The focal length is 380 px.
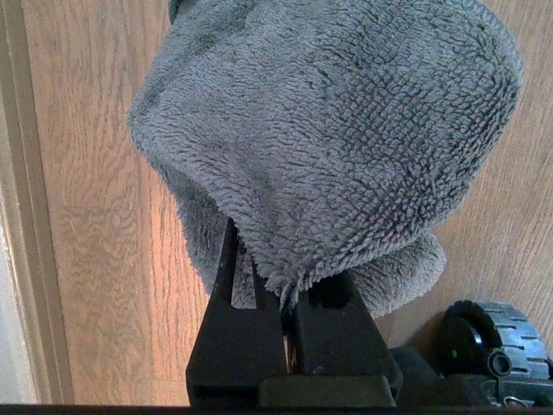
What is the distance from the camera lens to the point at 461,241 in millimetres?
538

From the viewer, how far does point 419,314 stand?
0.594 meters

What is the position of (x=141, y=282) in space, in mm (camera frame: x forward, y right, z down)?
(540, -202, 113)

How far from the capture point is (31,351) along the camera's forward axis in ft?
1.670

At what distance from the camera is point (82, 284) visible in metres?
0.534

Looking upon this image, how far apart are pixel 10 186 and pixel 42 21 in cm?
19.0

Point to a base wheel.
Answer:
(499, 339)

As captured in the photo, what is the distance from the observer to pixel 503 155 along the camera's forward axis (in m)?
0.493

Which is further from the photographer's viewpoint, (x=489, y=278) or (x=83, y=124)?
(x=489, y=278)

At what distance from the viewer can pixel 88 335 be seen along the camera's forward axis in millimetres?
577

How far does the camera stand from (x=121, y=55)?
16.16 inches

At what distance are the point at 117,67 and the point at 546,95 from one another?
1.641 feet

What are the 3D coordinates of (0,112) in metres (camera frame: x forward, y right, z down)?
(0.384, -0.304, -0.105)

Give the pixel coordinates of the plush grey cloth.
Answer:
(326, 127)

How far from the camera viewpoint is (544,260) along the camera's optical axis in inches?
22.24

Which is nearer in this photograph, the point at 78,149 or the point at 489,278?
the point at 78,149

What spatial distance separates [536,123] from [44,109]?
1.945 feet

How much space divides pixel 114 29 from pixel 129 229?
0.250m
